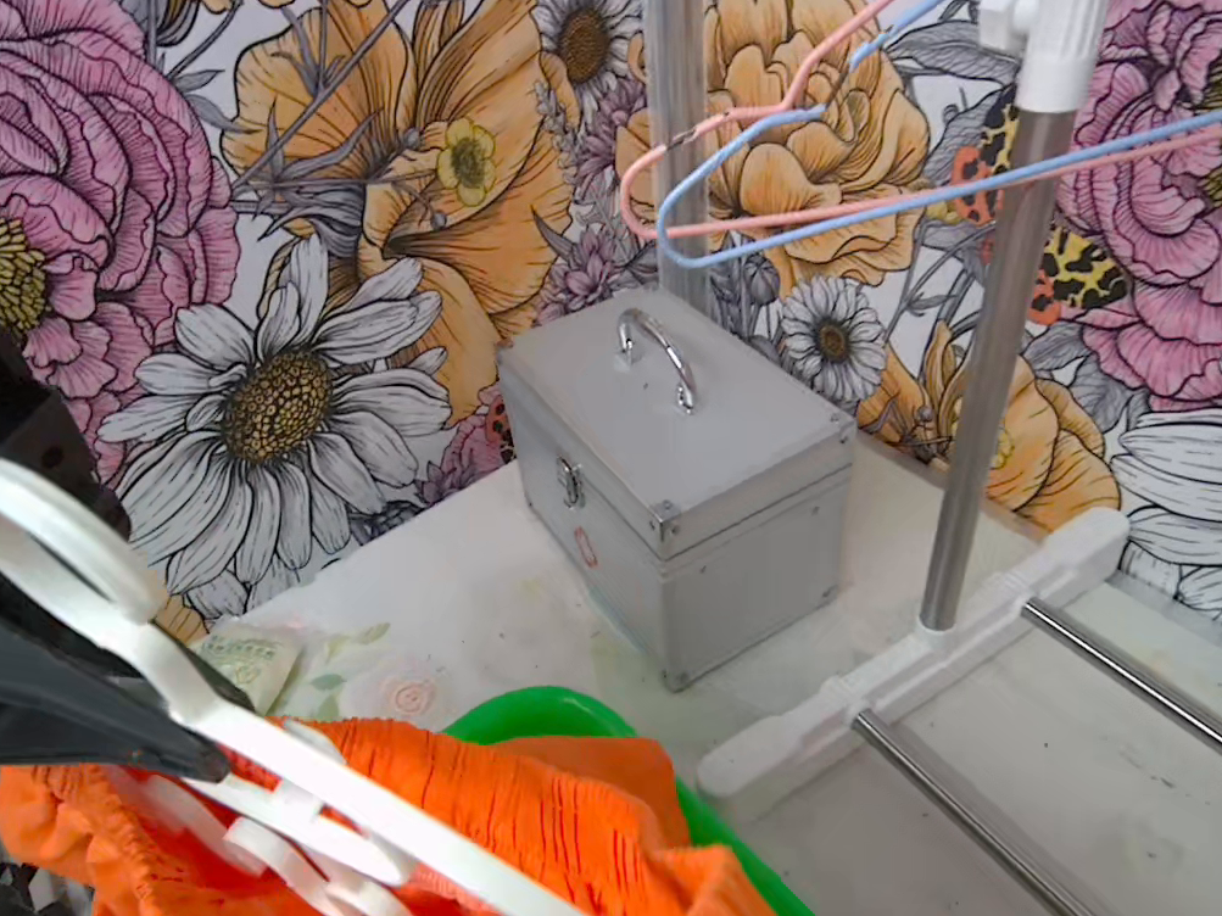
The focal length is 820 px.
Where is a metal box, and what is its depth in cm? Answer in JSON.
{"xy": [685, 457], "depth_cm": 53.4}
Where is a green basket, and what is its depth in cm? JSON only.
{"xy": [540, 711], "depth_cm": 49.4}
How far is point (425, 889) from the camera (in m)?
0.181
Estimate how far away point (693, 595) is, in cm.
55.5
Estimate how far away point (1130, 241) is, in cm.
54.3
